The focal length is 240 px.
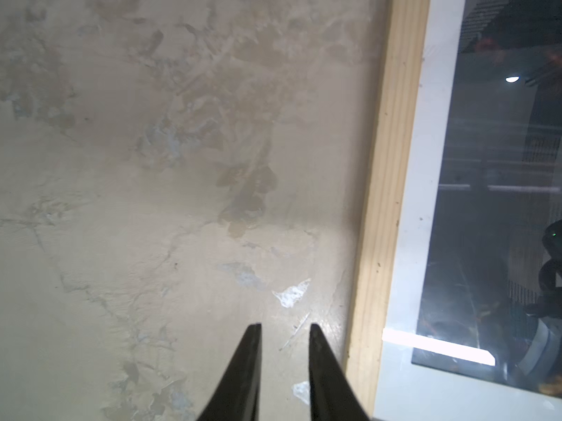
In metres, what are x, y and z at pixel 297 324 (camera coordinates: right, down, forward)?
(0.012, 0.081, 0.182)

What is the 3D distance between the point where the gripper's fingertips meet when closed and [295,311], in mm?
90

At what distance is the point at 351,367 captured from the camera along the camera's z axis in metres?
0.17

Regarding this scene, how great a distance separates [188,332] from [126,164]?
14.3 cm

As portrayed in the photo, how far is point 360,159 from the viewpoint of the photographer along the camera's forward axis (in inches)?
6.41

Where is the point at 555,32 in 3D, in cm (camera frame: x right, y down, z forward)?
(16.1, -9.7, 13.4)

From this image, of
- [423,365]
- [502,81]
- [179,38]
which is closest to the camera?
[502,81]

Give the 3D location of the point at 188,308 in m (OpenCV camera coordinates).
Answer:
(-0.078, 0.076, 0.201)

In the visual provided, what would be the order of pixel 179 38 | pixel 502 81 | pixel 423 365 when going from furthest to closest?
pixel 179 38 > pixel 423 365 > pixel 502 81

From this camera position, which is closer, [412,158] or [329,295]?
[412,158]

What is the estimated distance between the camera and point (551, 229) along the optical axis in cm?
14.2

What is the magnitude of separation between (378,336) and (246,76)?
0.20 metres

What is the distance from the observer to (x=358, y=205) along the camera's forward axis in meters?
0.17

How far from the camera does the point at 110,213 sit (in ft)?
0.69

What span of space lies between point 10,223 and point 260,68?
0.930 ft

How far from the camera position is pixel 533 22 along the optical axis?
13.6cm

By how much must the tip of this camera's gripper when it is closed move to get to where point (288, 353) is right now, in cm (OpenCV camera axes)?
(0.6, 5.5, 9.0)

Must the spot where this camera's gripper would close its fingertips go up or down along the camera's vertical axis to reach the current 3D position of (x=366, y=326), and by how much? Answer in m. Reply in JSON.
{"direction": "down", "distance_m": 0.024}

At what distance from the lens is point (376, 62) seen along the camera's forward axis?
156 millimetres

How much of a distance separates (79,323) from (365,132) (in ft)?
0.97

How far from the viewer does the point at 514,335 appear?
151mm

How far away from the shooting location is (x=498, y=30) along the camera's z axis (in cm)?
13.9

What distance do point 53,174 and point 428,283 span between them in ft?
1.07

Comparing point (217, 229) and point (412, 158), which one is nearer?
point (412, 158)

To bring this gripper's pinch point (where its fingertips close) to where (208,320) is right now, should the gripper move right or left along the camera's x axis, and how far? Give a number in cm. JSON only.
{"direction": "left", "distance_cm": 6.0}

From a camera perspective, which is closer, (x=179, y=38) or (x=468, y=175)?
(x=468, y=175)

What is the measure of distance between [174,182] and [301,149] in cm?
10.7
